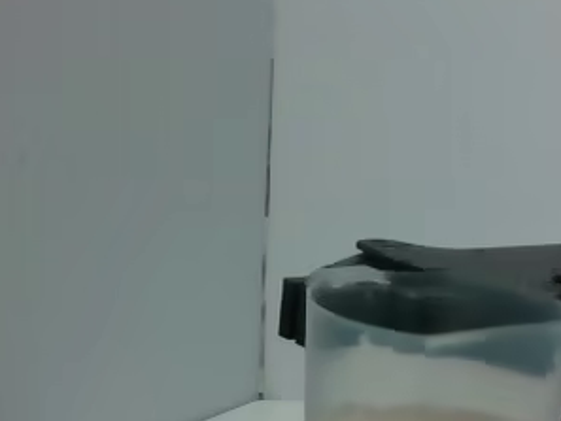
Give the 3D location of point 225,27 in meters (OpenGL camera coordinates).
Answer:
(-0.041, 0.137, -0.869)

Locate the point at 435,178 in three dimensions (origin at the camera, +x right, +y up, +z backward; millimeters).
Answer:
(116, 24, -889)

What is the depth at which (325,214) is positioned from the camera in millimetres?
929

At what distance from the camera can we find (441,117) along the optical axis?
2.903ft

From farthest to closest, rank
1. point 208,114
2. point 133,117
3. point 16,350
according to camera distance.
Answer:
1. point 208,114
2. point 133,117
3. point 16,350

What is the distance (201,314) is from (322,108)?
19.4 cm

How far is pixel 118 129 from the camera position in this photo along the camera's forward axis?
29.63 inches

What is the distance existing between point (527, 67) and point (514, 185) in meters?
0.085

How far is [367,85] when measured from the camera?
0.908 m

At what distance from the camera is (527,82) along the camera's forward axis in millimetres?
856

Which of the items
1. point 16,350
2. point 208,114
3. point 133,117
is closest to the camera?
point 16,350

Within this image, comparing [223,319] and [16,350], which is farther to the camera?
[223,319]

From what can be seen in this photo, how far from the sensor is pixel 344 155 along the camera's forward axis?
92.0cm

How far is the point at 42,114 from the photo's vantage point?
26.92 inches

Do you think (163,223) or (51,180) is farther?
(163,223)

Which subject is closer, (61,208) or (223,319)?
(61,208)

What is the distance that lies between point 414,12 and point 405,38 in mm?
20

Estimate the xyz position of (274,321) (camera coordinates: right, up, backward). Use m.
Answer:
(-0.004, -0.092, -0.953)

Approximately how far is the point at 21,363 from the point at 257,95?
1.093ft

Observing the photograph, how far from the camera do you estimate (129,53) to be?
0.761m

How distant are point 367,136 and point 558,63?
0.149m

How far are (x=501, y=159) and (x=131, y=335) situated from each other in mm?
302

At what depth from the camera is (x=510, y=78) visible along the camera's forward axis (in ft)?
2.824
